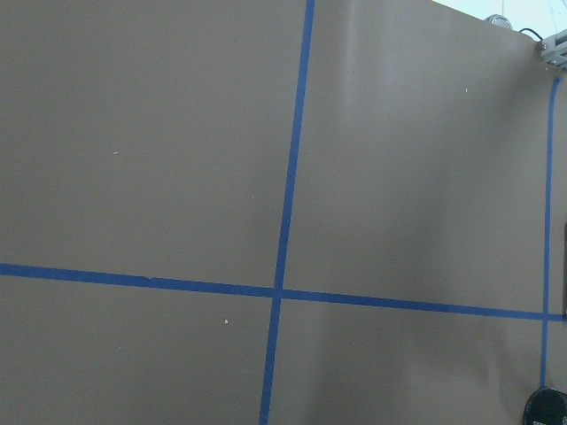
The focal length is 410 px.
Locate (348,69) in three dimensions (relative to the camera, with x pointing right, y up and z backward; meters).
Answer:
(0.078, 0.174, -0.494)

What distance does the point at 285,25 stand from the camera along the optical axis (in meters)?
0.47

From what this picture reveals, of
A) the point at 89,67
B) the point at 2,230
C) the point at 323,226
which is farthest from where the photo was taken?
the point at 323,226

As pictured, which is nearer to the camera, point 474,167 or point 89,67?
point 89,67

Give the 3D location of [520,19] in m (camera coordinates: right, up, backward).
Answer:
(0.433, 0.356, -0.747)

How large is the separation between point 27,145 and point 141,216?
118 mm

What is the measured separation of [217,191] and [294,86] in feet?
0.50

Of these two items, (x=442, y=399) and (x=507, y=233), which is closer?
(x=442, y=399)

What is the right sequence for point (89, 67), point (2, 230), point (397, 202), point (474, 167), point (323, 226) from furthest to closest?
point (474, 167) > point (397, 202) > point (323, 226) > point (89, 67) > point (2, 230)

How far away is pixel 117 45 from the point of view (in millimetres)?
405

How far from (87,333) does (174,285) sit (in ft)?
0.29

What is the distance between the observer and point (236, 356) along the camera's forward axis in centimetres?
42.5

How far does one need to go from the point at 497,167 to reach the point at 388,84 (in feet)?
0.65

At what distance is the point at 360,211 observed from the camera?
48.6 cm

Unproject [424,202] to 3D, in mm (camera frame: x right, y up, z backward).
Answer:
(178, 15, -519)

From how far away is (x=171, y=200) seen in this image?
412 millimetres

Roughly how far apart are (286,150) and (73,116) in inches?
8.44

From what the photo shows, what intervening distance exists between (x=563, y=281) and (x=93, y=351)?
0.62 m

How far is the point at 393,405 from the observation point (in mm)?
483

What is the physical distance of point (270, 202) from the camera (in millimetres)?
448

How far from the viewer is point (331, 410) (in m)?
0.46

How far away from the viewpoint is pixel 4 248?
0.36 meters

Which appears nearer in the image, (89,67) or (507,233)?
(89,67)
